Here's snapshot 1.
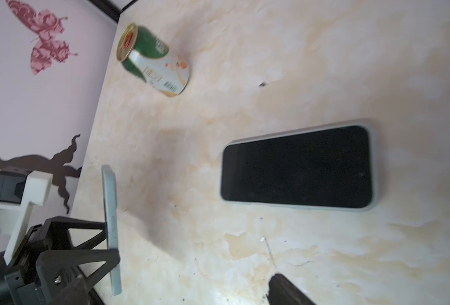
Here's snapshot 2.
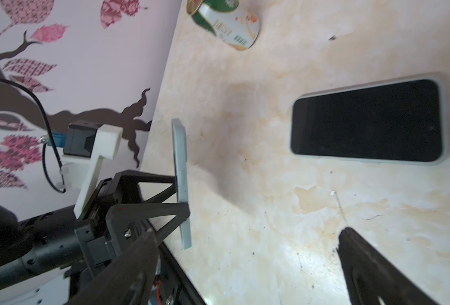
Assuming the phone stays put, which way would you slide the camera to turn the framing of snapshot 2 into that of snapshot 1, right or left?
Right
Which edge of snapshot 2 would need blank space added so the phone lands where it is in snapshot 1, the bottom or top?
Top
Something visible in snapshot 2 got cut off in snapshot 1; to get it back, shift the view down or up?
Down
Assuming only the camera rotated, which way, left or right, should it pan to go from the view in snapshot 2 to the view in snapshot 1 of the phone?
Right
